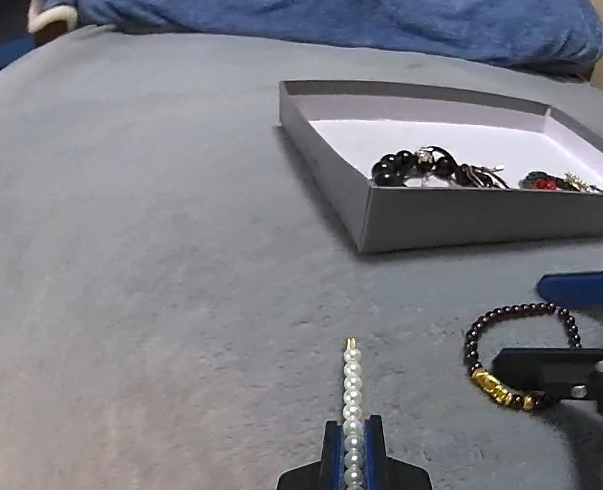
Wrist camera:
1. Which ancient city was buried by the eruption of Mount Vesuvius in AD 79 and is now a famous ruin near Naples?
Pompeii
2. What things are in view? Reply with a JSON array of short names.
["grey plush surface", "blue fabric", "open shallow box", "black beaded jewelry", "jewelry with red and green parts", "string of white pearl-like beads", "dark beaded bracelet with gold parts", "black and blue gripper parts"]
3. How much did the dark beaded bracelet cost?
Can't tell from the photo.
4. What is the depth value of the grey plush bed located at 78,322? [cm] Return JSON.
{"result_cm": 16.1}
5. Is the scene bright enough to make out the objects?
Yes, it's bright enough.
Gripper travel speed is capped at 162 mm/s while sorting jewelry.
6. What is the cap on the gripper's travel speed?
162 mm/s
